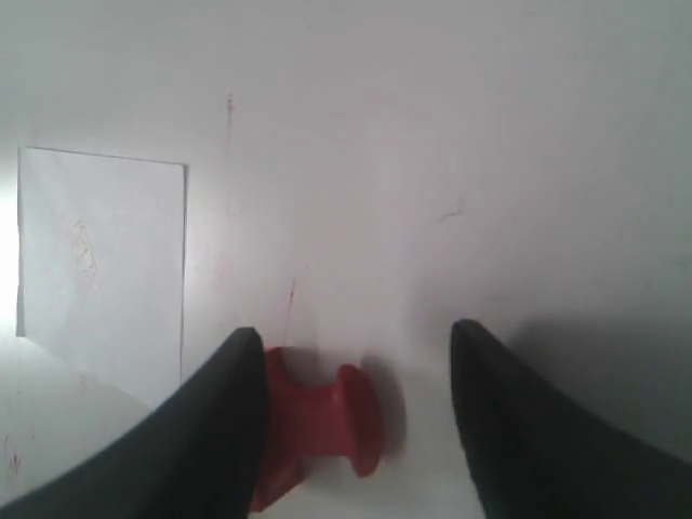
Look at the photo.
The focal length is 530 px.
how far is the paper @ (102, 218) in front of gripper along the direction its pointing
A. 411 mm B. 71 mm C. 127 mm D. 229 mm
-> C
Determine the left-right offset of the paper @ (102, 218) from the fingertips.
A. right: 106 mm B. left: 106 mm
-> B
